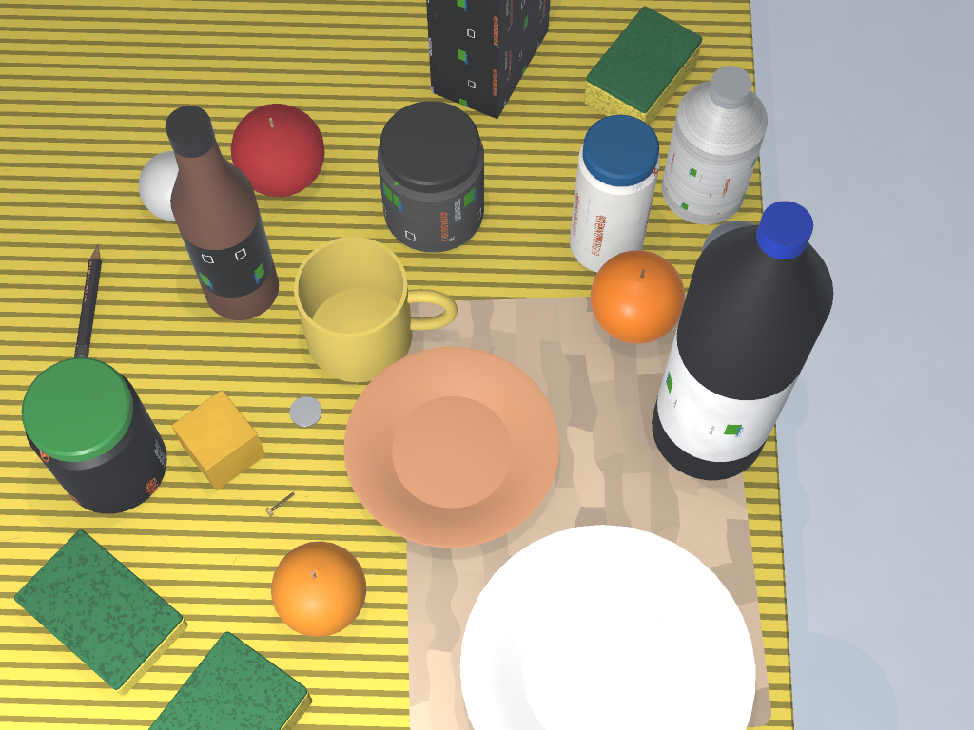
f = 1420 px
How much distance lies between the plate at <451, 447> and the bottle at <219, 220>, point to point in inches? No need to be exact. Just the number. 10
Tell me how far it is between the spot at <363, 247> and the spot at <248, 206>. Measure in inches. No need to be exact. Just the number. 4
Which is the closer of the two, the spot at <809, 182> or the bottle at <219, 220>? bottle at <219, 220>
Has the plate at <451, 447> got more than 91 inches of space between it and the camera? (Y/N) N
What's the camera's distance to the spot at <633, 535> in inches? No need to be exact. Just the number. 41
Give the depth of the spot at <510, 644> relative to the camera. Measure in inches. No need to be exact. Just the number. 40
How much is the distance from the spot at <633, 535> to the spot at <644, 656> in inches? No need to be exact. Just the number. 3
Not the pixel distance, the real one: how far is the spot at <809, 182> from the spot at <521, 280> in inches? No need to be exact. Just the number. 37
